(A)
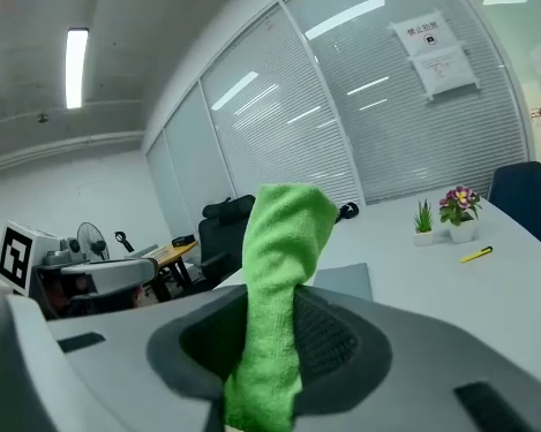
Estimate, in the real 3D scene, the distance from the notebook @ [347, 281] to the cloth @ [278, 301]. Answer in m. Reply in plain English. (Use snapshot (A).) The Euclidean distance from the notebook @ [347, 281] to the cloth @ [278, 301] measures 0.38 m.
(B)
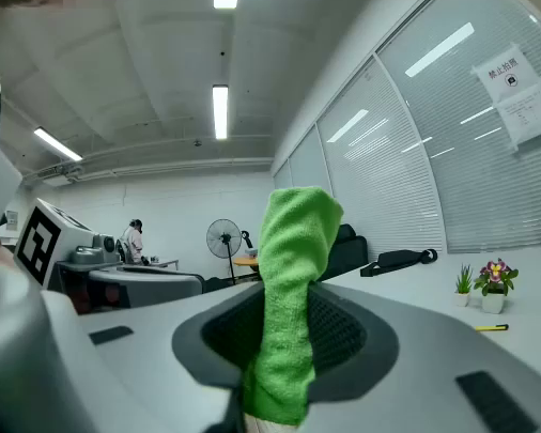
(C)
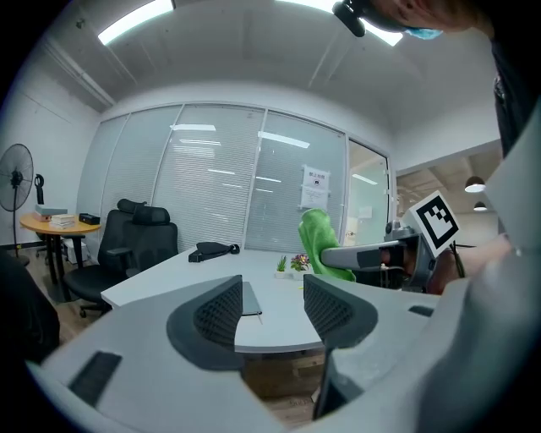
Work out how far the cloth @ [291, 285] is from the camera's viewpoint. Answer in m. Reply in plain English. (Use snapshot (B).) The range from the camera to the cloth @ [291, 285] is 0.10 m.
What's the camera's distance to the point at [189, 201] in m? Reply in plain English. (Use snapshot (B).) The distance between the lens and the point at [189, 201] is 3.64 m.
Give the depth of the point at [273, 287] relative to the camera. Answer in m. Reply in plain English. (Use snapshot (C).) The point at [273, 287] sits 0.56 m from the camera.
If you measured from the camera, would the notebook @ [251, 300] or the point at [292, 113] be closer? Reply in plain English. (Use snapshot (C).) When the notebook @ [251, 300] and the point at [292, 113] are compared by distance to the camera, the closer is the notebook @ [251, 300].
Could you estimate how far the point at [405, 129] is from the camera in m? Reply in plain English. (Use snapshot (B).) The camera sees the point at [405, 129] at a depth of 0.79 m.
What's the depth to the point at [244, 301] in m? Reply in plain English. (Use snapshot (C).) The depth of the point at [244, 301] is 0.41 m.
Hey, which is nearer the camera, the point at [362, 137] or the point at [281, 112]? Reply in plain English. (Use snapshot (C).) Out of the point at [362, 137] and the point at [281, 112], closest to the camera is the point at [281, 112].
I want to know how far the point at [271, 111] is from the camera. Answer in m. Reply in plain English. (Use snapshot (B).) The distance from the camera to the point at [271, 111] is 3.05 m.
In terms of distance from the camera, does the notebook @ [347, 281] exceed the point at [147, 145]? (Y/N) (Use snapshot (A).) N
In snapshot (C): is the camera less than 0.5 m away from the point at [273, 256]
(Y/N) N
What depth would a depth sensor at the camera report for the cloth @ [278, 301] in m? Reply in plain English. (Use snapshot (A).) From the lens, the cloth @ [278, 301] is about 0.10 m away.
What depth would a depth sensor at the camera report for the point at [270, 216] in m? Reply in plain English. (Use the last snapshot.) The distance from the camera to the point at [270, 216] is 1.28 m.
